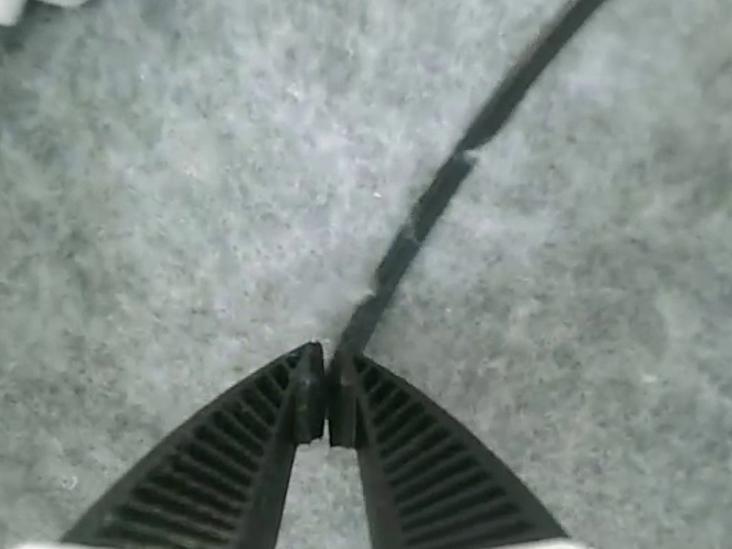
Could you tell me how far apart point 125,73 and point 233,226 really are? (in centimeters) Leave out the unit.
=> 3.6
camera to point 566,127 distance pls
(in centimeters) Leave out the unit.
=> 12.6
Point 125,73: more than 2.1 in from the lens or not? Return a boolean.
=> true
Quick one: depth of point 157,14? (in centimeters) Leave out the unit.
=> 12.0
